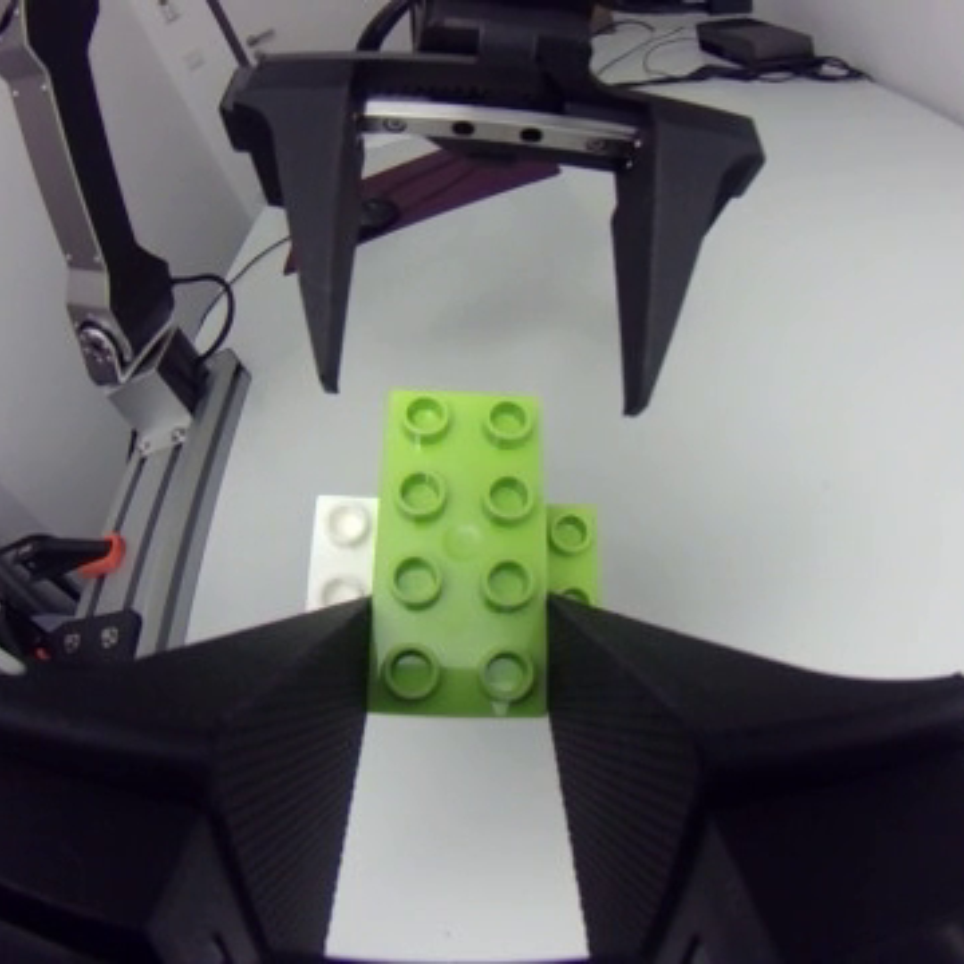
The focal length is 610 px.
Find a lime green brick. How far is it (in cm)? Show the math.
Position in the image: (464, 520)
Edges: (376, 551), (548, 555)
Apparent size = √((548 - 376)² + (555 - 551)²) = 172 px
Physical size ≈ 3.3 cm
Distance from the camera = focal length · physical size / apparent size = 610 · 3.3 / 172 = 11.7 cm
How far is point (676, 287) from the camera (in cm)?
13.5
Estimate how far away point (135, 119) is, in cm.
188.7
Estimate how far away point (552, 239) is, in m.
0.536
